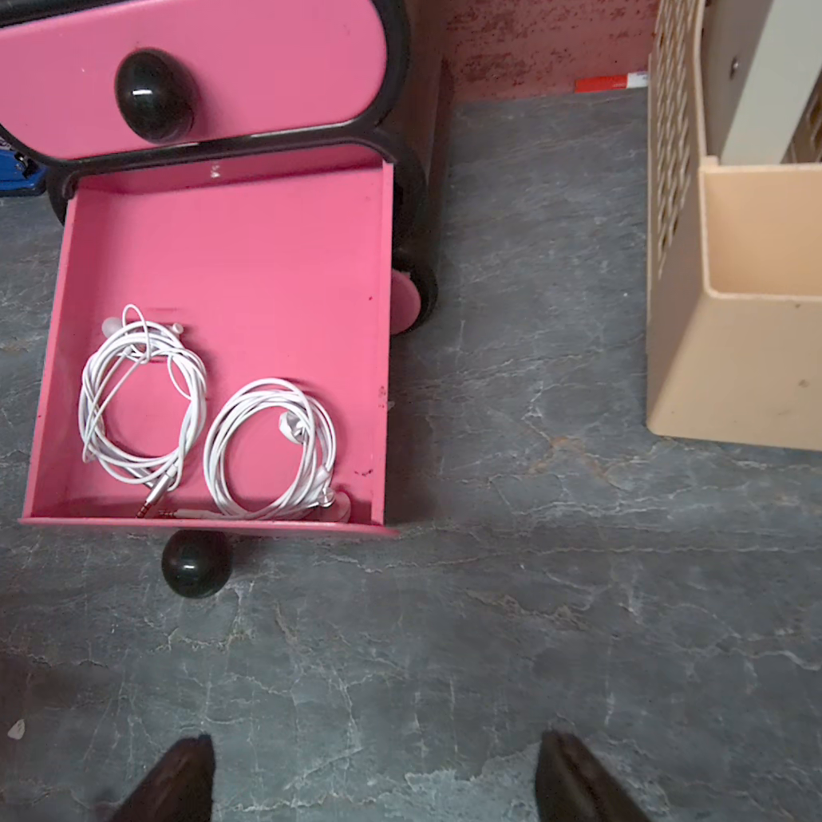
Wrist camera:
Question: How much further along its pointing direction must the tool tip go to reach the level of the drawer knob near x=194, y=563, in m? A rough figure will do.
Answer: 0.12 metres

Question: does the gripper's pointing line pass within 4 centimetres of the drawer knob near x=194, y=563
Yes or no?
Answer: No

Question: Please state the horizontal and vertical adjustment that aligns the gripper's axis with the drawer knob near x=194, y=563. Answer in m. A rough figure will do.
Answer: Left 0.07 metres, down 0.05 metres

